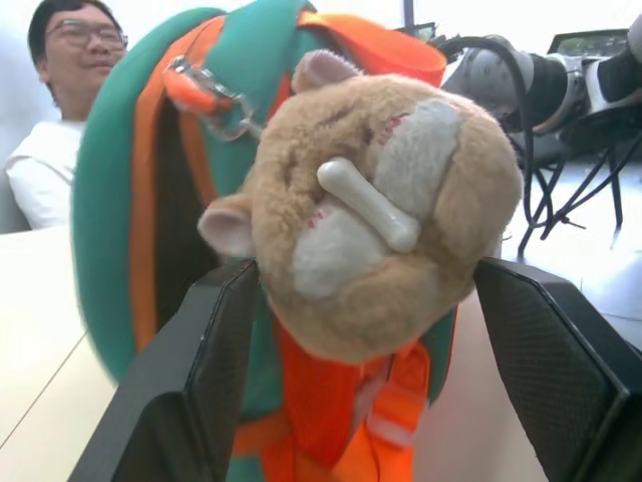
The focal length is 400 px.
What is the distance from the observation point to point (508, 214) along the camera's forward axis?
0.097 m

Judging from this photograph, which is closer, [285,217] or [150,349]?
[150,349]

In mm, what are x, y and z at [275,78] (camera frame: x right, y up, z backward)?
(-15, 55, -132)

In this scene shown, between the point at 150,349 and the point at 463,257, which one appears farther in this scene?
the point at 463,257

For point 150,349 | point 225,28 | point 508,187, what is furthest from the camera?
point 225,28

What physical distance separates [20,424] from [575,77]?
559mm

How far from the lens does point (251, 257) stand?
0.106m

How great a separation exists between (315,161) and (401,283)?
0.037 m

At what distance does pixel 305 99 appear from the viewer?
4.22 inches

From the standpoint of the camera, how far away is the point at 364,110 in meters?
0.101

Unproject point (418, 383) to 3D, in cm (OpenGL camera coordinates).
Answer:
(5.2, -7.5, -21.1)

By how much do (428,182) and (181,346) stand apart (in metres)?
0.066

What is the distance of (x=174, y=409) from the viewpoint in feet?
0.188

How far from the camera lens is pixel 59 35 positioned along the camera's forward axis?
83.7cm

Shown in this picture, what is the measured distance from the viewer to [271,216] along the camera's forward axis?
0.098m

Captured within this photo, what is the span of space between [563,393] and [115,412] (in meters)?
0.071

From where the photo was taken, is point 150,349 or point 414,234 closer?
point 150,349

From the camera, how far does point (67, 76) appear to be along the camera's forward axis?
34.33 inches

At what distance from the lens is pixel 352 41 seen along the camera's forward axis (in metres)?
0.147

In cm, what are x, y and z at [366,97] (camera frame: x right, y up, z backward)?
(1.2, 3.7, -10.2)

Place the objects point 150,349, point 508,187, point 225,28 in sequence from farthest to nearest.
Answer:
1. point 225,28
2. point 508,187
3. point 150,349
